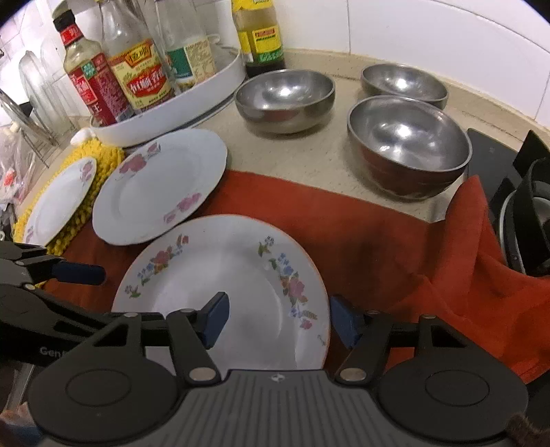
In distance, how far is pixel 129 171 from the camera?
0.283 m

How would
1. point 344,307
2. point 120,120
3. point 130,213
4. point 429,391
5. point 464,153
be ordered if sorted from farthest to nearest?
point 120,120 > point 130,213 > point 464,153 > point 344,307 > point 429,391

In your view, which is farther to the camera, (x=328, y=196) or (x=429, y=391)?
(x=328, y=196)

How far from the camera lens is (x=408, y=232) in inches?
7.42

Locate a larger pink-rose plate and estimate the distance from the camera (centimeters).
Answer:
[162, 186], 26.1 centimeters

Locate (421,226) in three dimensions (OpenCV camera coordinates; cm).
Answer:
(12.0, -1.0, 19.1)

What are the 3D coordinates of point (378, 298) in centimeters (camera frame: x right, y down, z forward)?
(6.9, 4.1, 16.4)

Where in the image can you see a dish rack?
(28, 113)

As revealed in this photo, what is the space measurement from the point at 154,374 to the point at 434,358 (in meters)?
0.074

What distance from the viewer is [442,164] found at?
0.183 metres

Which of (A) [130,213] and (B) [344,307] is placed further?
(A) [130,213]

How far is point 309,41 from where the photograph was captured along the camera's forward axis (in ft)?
1.131

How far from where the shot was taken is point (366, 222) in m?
0.198

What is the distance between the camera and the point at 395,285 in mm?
165

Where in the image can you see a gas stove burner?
(526, 220)

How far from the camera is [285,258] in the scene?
0.594 ft

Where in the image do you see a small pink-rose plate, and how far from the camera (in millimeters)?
(58,203), 285 millimeters

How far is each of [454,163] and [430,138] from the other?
4.3 centimetres

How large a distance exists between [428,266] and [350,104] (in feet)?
0.839

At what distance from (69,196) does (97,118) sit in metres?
0.125

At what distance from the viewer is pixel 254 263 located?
18.8 centimetres

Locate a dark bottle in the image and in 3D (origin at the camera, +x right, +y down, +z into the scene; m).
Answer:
(261, 38), at (-0.025, -0.309, 0.310)
